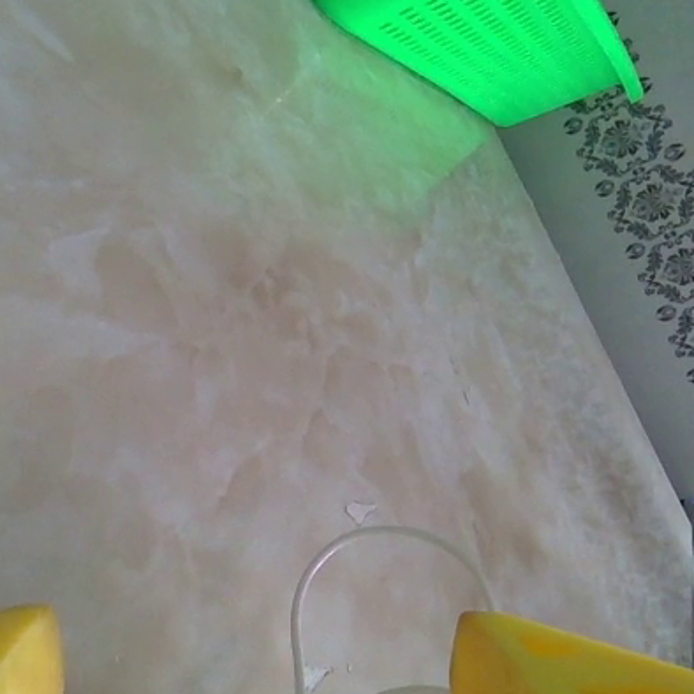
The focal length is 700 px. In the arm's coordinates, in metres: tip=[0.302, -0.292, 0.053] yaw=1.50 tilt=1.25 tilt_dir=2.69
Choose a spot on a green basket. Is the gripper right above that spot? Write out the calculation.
Green basket: pixel (518, 37)
Where the gripper would land: (88, 685)
Error right in the image ≈ 0.161 m
Error up in the image ≈ 0.338 m
Image right, in the arm's axes = (cos(yaw), sin(yaw)) = (cos(1.50), sin(1.50)) = (0.071, 0.997)
Image up, in the arm's axes = (-sin(yaw), cos(yaw)) = (-0.997, 0.071)
Move = error right × image right + error up × image up = 0.161 × (0.071, 0.997) + 0.338 × (-0.997, 0.071) = (-0.326, 0.185) m
Target = tip + move = (0.302, -0.292) + (-0.326, 0.185) = (-0.024, -0.107) m
Length of the move = √((-0.326)² + 0.185²) = 0.375 m
Lined up (within 0.02 m)? 0.375 ≥ 0.02, so no
